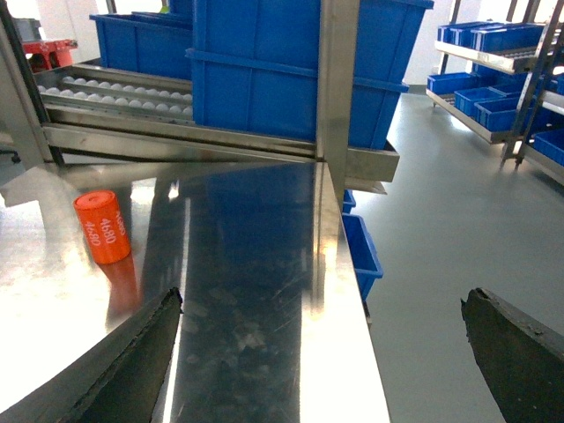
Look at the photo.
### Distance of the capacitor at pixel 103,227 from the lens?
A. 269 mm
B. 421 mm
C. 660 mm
B

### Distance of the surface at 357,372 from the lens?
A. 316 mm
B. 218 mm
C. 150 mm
A

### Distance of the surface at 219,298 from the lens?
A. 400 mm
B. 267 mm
A

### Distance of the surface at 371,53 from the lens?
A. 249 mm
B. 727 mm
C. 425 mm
B

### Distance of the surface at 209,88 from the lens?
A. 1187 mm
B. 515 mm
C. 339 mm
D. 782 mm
D

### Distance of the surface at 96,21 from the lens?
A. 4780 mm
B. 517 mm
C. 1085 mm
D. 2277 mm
C

